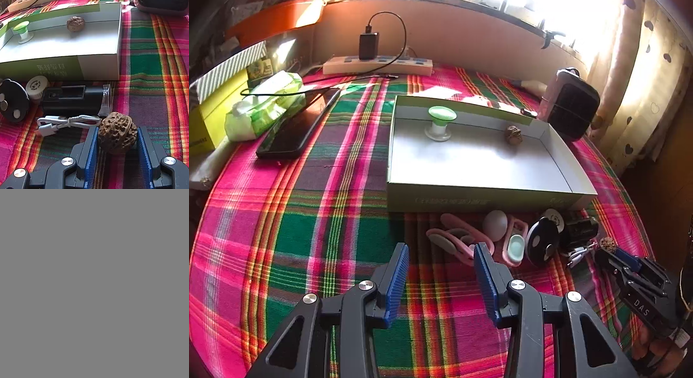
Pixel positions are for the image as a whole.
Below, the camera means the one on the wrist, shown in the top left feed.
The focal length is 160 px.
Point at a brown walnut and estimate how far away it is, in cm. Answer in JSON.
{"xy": [117, 132], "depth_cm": 10.5}
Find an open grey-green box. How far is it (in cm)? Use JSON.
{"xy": [76, 70], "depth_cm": 16.0}
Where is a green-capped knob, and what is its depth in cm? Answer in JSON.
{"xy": [22, 30], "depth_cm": 23.6}
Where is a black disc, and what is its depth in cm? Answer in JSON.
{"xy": [12, 100], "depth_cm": 14.0}
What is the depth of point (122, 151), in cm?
10.7
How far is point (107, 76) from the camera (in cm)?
16.5
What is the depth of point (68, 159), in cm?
7.9
